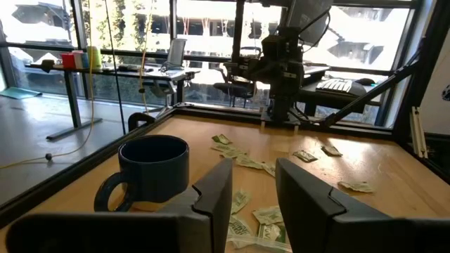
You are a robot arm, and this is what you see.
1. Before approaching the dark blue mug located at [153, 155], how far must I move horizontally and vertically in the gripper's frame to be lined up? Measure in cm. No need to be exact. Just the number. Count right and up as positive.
[-14, -13]
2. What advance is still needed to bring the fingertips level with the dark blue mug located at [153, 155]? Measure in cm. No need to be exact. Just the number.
27
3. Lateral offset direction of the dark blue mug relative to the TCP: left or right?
left
